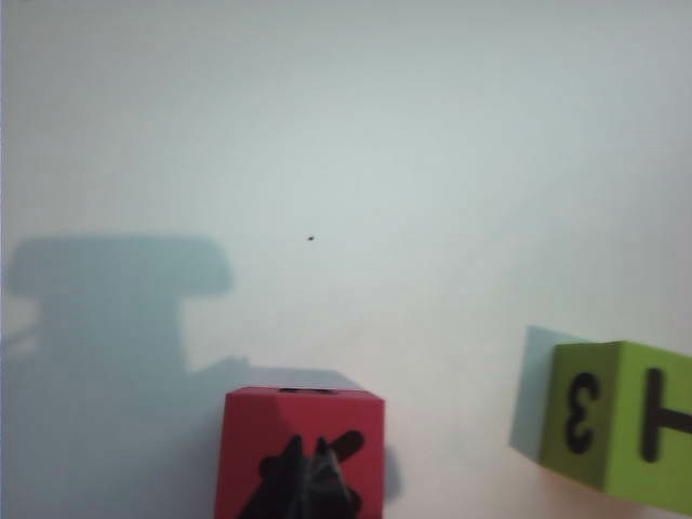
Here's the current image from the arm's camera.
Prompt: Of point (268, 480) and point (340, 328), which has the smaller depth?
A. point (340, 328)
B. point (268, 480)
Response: B. point (268, 480)

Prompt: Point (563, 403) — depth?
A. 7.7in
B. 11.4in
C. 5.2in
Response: A. 7.7in

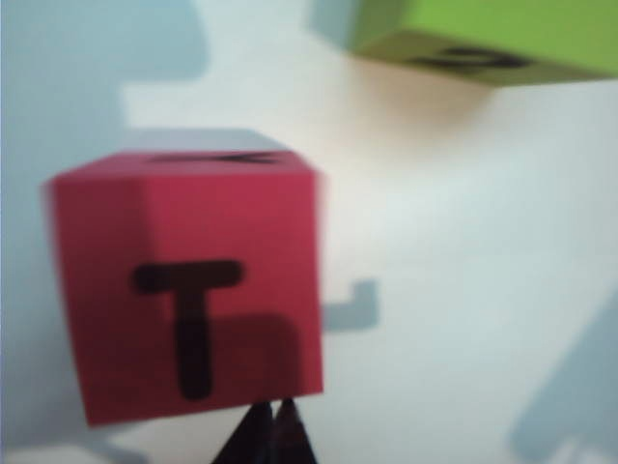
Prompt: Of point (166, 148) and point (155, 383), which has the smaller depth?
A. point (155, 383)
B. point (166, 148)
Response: A. point (155, 383)

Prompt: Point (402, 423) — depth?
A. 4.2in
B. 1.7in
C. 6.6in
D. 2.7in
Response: C. 6.6in

